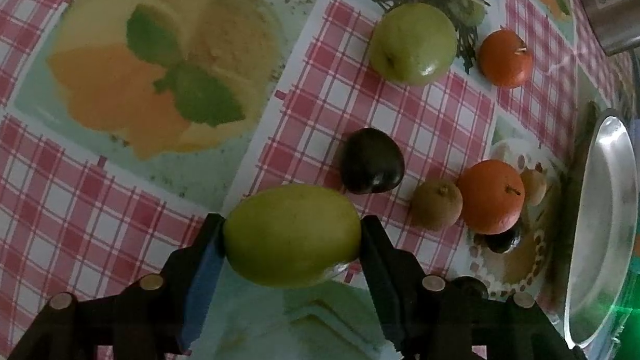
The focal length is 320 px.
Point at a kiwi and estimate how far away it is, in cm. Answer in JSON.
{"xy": [436, 202], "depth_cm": 13.1}
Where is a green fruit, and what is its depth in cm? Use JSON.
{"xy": [292, 235], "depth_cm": 9.7}
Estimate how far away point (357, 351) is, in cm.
13.4
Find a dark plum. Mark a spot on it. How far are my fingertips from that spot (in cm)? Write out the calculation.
Where the fingertips would meet: pixel (287, 220), depth ≈ 13.1 cm
Dark plum: pixel (372, 161), depth ≈ 12.5 cm
Ahead = object depth - fingertip depth = 12.5 - 13.1 = -0.6 cm
Right of the fingertips ≈ 3.4 cm
Down from the fingertips ≈ -2.5 cm
Straight-line distance = √(ahead² + right² + down²) = √((-0.6)² + 3.4² + (-2.5)²) = 4.3 cm
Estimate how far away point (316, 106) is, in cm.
14.3
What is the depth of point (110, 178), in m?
0.12
